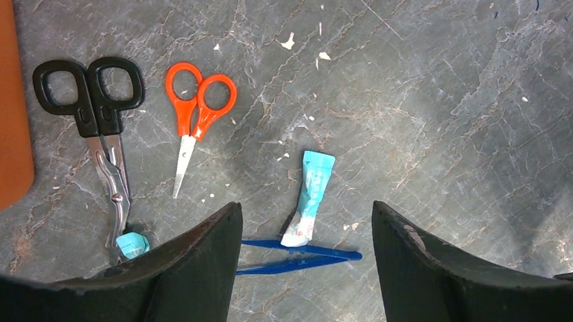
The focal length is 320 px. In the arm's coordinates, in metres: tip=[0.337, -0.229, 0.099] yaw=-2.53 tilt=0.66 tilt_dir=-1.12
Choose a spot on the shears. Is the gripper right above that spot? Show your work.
Shears: at (88, 99)
Where the gripper would land: (292, 165)
Gap right in the image ~ -0.126 m
Gap up in the image ~ 0.048 m
Image right, in the arm's axes = (cos(yaw), sin(yaw)) = (cos(-2.53), sin(-2.53)) = (-0.819, -0.574)
Image up, in the arm's axes = (-sin(yaw), cos(yaw)) = (0.574, -0.819)
Move = gap right * image right + gap up * image up = -0.126 * (-0.819, -0.574) + 0.048 * (0.574, -0.819) = (0.131, 0.033) m
New position = tip + move = (0.337, -0.229) + (0.131, 0.033) = (0.468, -0.196) m
Distance to move = sqrt(0.131**2 + 0.033**2) = 0.135 m
Lined up (within 0.02 m)? 0.135 >= 0.02, so no
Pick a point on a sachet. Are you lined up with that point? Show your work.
Sachet: at (311, 196)
Where the gripper would land: (292, 165)
Gap right in the image ~ 0.012 m
Gap up in the image ~ -0.022 m
Image right, in the arm's axes = (cos(yaw), sin(yaw)) = (cos(-2.53), sin(-2.53)) = (-0.819, -0.574)
Image up, in the arm's axes = (-sin(yaw), cos(yaw)) = (0.574, -0.819)
Move = gap right * image right + gap up * image up = 0.012 * (-0.819, -0.574) + (-0.022) * (0.574, -0.819) = (-0.022, 0.011) m
New position = tip + move = (0.337, -0.229) + (-0.022, 0.011) = (0.315, -0.218) m
Distance to move = sqrt((-0.022)**2 + 0.011**2) = 0.025 m
Lined up (within 0.02 m)? 0.025 >= 0.02, so no
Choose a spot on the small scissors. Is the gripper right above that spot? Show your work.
Small scissors: at (199, 107)
Where the gripper would land: (292, 165)
Gap right in the image ~ -0.060 m
Gap up in the image ~ 0.042 m
Image right, in the arm's axes = (cos(yaw), sin(yaw)) = (cos(-2.53), sin(-2.53)) = (-0.819, -0.574)
Image up, in the arm's axes = (-sin(yaw), cos(yaw)) = (0.574, -0.819)
Move = gap right * image right + gap up * image up = -0.060 * (-0.819, -0.574) + 0.042 * (0.574, -0.819) = (0.073, 0.000) m
New position = tip + move = (0.337, -0.229) + (0.073, 0.000) = (0.410, -0.229) m
Distance to move = sqrt(0.073**2 + 0.000**2) = 0.073 m
Lined up (within 0.02 m)? 0.073 >= 0.02, so no
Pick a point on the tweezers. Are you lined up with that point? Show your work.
Tweezers: at (317, 262)
Where the gripper would land: (292, 165)
Gap right in the image ~ 0.017 m
Gap up in the image ~ -0.078 m
Image right, in the arm's axes = (cos(yaw), sin(yaw)) = (cos(-2.53), sin(-2.53)) = (-0.819, -0.574)
Image up, in the arm's axes = (-sin(yaw), cos(yaw)) = (0.574, -0.819)
Move = gap right * image right + gap up * image up = 0.017 * (-0.819, -0.574) + (-0.078) * (0.574, -0.819) = (-0.059, 0.054) m
New position = tip + move = (0.337, -0.229) + (-0.059, 0.054) = (0.278, -0.175) m
Distance to move = sqrt((-0.059)**2 + 0.054**2) = 0.080 m
Lined up (within 0.02 m)? 0.080 >= 0.02, so no
